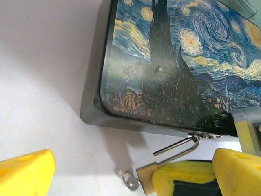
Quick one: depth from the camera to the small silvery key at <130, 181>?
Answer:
19.5 cm.
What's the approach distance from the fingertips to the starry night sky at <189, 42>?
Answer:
10.8 cm.
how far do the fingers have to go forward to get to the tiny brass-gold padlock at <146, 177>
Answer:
4.8 cm.
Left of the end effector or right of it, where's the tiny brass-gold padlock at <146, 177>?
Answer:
Right.
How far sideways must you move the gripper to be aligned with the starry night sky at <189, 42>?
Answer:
Right by 6.0 cm.
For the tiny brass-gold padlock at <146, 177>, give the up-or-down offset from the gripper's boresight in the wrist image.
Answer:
Down by 7.9 cm.
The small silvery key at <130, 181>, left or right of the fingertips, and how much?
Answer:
Left by 0.2 cm.
